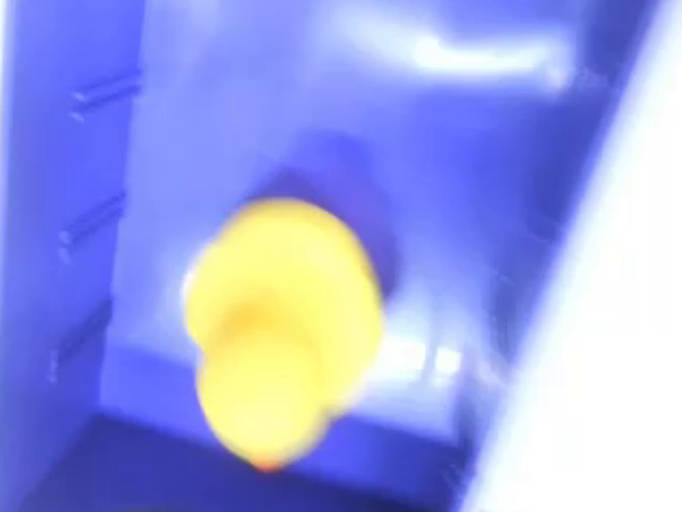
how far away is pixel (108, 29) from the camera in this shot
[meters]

It's 0.206 meters away.

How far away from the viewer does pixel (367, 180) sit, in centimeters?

It's 22.2 centimeters away.

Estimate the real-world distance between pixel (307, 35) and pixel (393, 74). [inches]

roughly 1.1 inches

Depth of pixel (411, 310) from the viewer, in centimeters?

It's 22.6 centimeters away.

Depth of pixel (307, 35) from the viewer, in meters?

Looks like 0.218 meters.

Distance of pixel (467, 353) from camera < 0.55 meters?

Yes

